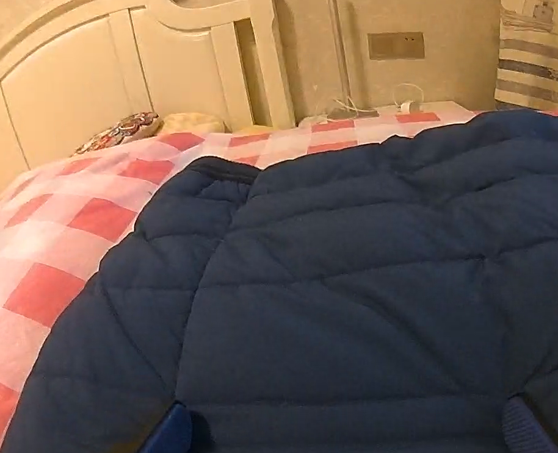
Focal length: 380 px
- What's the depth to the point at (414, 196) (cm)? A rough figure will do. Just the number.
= 18
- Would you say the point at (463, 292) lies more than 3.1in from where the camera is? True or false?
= True.
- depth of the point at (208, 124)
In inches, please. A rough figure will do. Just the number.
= 44
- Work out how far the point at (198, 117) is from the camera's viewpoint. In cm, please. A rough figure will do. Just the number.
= 113
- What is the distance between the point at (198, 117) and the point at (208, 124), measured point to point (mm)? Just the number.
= 54
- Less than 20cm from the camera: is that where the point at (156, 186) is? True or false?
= False.
